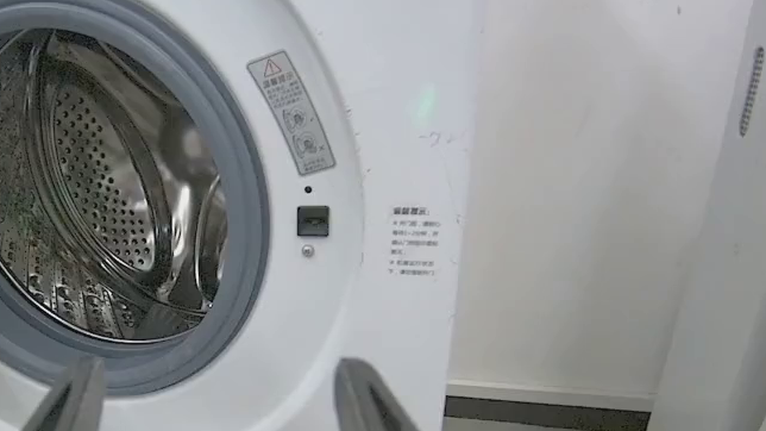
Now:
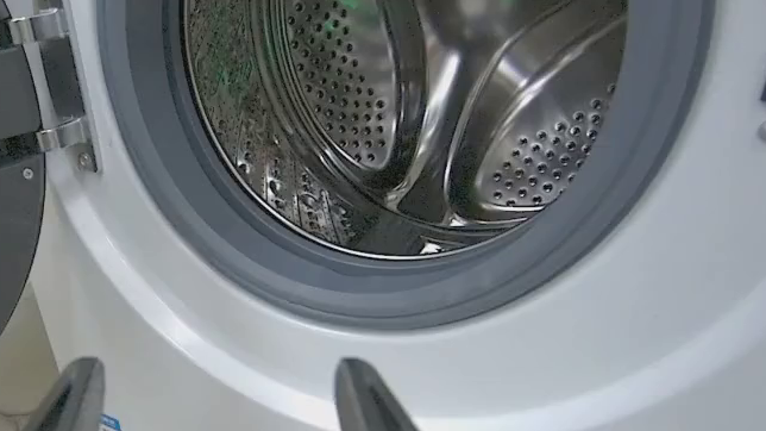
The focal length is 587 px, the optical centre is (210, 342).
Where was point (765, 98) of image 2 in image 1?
[299, 233]
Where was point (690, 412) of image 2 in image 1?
[315, 418]
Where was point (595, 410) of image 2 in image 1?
[269, 427]
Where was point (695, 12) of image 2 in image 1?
[255, 189]
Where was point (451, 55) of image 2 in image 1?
[183, 186]
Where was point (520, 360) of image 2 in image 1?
[222, 401]
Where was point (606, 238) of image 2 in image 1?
[248, 317]
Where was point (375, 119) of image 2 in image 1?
[139, 233]
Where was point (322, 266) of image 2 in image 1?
[89, 352]
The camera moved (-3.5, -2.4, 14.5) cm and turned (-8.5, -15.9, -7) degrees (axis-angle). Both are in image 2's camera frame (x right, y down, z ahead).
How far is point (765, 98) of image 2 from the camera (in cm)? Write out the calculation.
Match in image 1: (299, 233)
Lens distortion: too large to triangulate
Estimated depth: about 22.5 cm
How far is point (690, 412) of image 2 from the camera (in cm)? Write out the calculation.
Match in image 1: (315, 418)
Lens distortion: too large to triangulate
Estimated depth: about 28.7 cm
